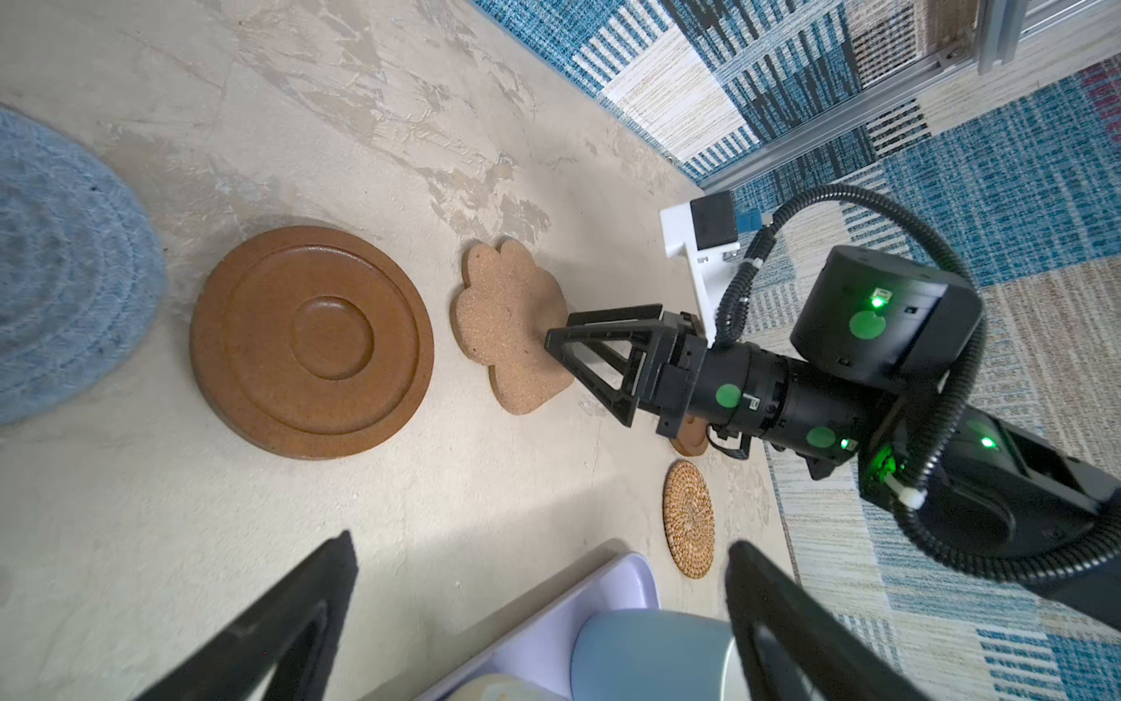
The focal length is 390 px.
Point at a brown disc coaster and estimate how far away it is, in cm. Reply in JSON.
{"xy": [309, 325], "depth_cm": 19.3}
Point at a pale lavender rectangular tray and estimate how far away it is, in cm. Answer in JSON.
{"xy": [531, 655], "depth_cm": 24.1}
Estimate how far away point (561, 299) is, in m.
0.338
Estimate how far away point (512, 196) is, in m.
0.335
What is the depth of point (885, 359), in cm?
21.6
